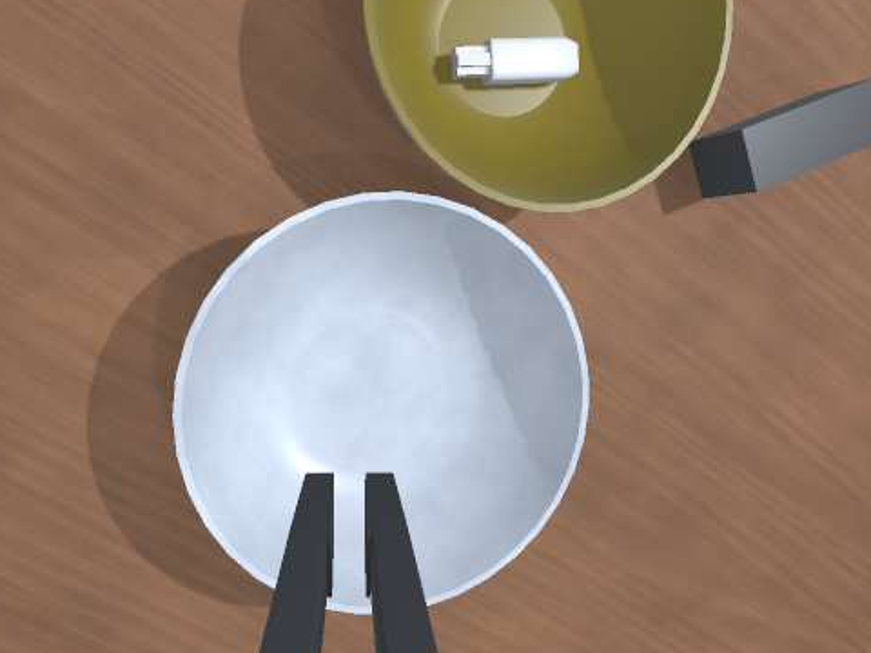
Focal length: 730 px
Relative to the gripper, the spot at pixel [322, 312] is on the left.
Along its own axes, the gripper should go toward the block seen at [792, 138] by 8 inches right and 1 inch up.
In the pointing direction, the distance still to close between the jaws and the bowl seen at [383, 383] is 7 inches.
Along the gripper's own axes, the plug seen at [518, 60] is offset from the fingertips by 3 inches right, 2 inches up and 9 inches forward.
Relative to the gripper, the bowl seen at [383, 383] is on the right.
